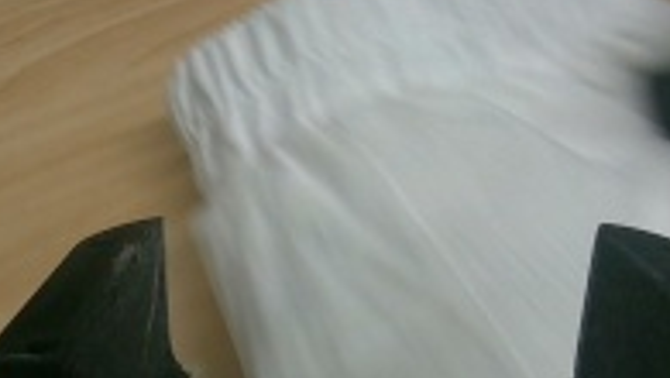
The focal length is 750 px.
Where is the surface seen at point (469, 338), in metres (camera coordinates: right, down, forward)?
(0.037, 0.042, 0.206)

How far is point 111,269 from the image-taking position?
3.40 inches

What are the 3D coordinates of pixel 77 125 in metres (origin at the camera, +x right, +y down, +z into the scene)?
(-0.089, -0.022, 0.257)

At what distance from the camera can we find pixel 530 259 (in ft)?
0.740

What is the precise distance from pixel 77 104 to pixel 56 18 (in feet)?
0.170

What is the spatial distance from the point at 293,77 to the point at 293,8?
4.0cm

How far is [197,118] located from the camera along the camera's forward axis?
25.8 cm

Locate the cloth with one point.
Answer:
(441, 218)

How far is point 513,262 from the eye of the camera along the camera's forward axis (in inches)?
8.84

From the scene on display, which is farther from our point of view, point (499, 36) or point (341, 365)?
point (499, 36)

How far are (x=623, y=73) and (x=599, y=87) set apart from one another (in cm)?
1.3

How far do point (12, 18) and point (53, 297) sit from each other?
0.814ft

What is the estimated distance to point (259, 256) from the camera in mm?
220

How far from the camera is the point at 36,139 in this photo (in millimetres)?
252

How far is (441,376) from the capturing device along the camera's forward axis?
0.198 metres

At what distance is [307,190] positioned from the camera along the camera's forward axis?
238 mm

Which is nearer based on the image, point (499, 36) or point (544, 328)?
point (544, 328)

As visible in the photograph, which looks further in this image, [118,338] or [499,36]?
[499,36]
